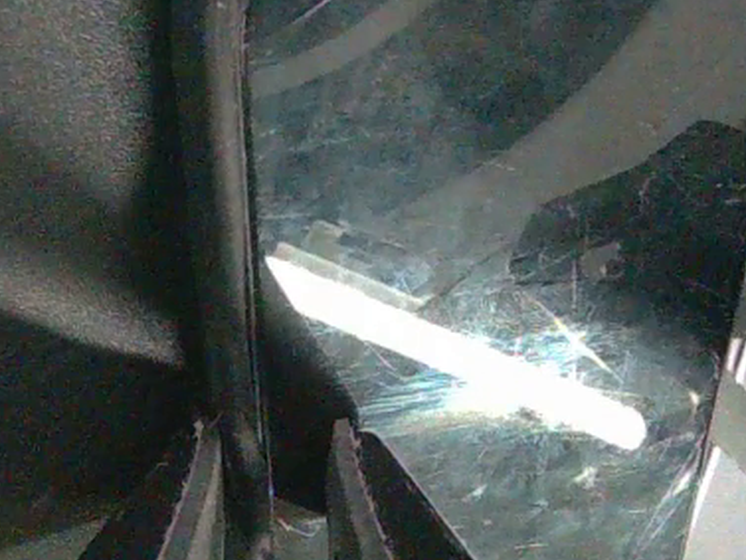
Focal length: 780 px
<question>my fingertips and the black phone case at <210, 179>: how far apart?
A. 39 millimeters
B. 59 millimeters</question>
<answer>A</answer>
